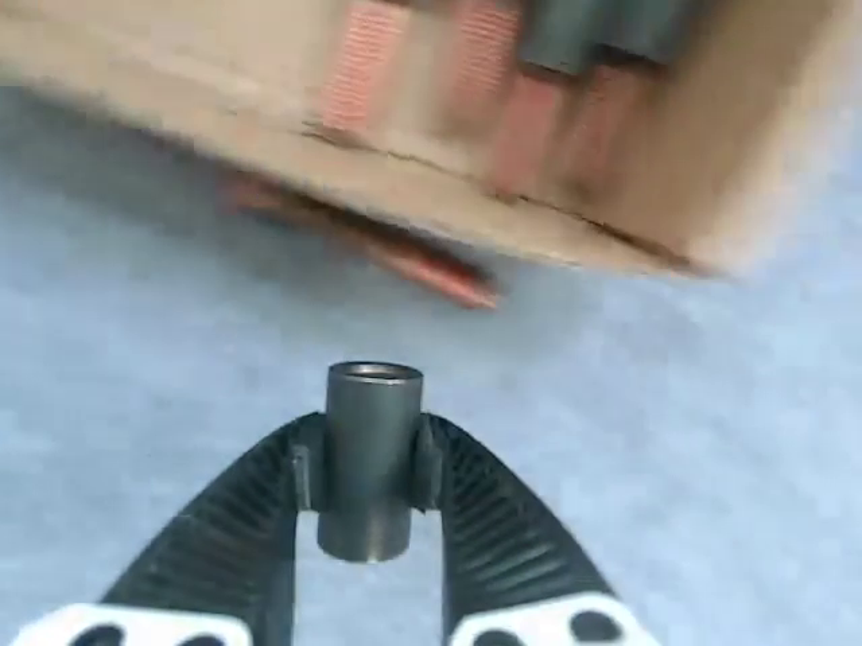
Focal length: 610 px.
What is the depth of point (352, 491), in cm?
11.5
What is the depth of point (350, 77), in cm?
15.5
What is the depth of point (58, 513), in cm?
19.1
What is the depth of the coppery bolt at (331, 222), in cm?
16.4
